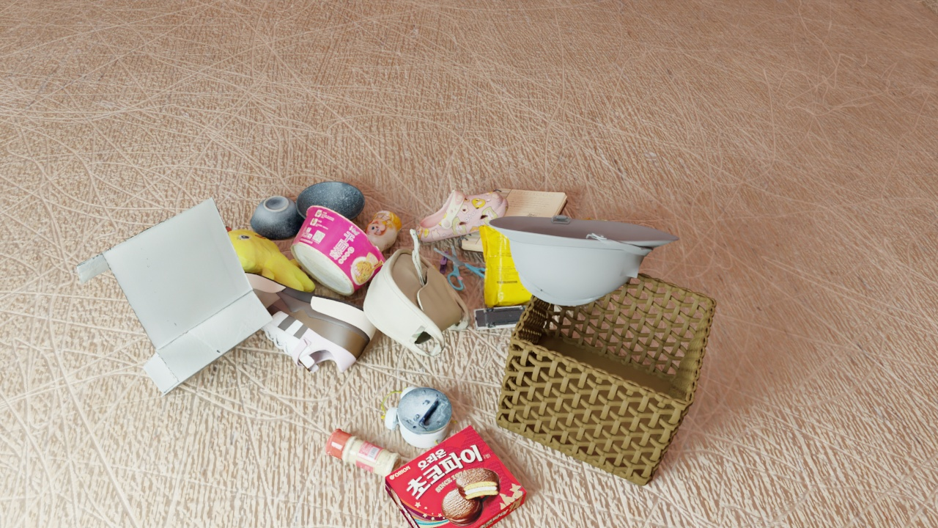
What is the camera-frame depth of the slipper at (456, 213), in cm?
133.5
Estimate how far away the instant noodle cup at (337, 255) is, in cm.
120.6
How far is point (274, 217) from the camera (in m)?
1.325
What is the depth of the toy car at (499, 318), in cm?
120.5
